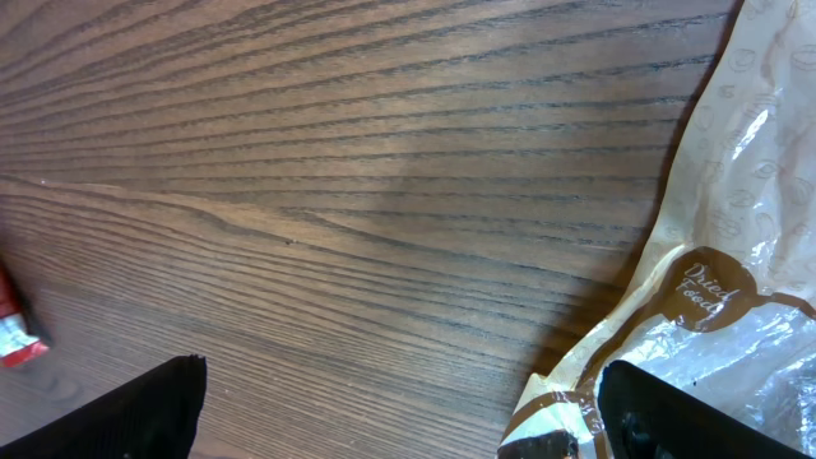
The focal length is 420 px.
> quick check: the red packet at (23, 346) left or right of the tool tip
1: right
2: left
2
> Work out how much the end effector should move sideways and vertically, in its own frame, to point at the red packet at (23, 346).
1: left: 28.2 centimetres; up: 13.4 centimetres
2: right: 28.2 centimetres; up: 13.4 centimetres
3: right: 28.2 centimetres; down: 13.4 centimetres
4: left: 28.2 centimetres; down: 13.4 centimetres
4
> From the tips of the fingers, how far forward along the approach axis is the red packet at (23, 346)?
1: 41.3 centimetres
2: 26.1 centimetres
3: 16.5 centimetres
3
